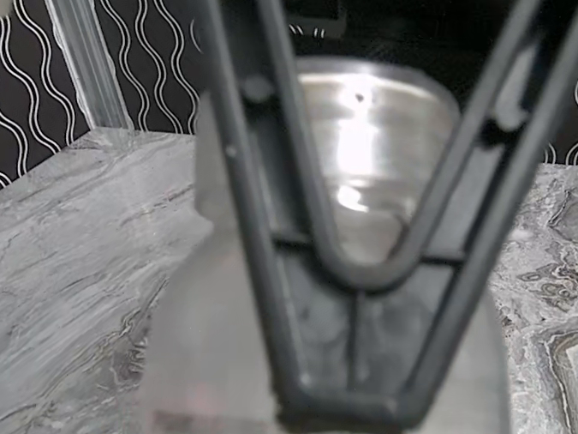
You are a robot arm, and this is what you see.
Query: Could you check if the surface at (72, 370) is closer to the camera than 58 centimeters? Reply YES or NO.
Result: YES
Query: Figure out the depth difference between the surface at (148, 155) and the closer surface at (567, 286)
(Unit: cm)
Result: 30.2 centimeters
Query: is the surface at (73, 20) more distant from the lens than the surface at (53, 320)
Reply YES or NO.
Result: YES
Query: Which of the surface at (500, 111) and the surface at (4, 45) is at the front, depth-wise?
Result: the surface at (500, 111)
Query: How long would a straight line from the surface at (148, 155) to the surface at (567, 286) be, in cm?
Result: 49.0 centimeters
